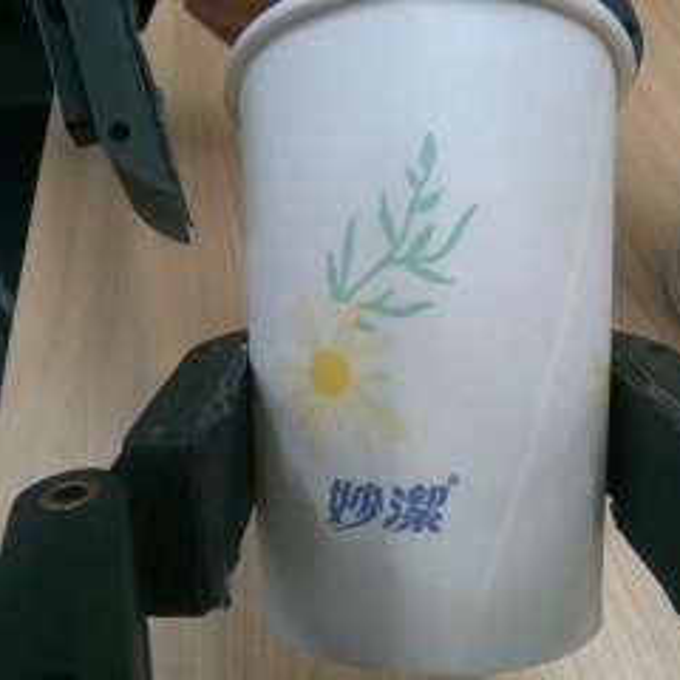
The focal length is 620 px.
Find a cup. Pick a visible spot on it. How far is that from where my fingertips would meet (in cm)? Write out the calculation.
Where the fingertips would meet: at (418, 375), depth ≈ 11.2 cm
Cup: at (423, 109), depth ≈ 7.1 cm
Forward = object depth − fingertip depth = 7.1 − 11.2 = -4.1 cm
Right of the fingertips ≈ -0.3 cm
Down from the fingertips ≈ -3.3 cm
Distance = √(forward² + right² + down²) = √((-4.1)² + (-0.3)² + (-3.3)²) = 5.3 cm
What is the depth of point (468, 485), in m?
0.075
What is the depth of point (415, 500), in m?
0.075
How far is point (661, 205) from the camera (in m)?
0.240
